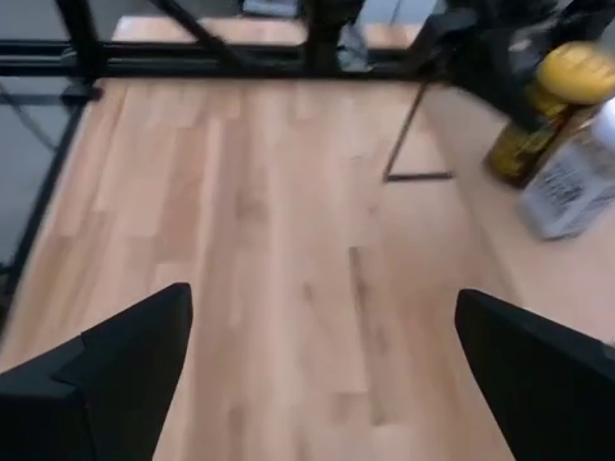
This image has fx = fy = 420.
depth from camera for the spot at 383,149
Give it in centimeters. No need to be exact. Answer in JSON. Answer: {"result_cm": 61}
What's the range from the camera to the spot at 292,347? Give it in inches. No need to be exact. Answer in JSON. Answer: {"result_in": 17}
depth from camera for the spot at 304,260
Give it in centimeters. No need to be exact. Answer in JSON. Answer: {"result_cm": 48}
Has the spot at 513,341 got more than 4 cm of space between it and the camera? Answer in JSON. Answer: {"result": true}
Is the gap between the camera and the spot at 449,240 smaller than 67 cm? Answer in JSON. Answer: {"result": true}
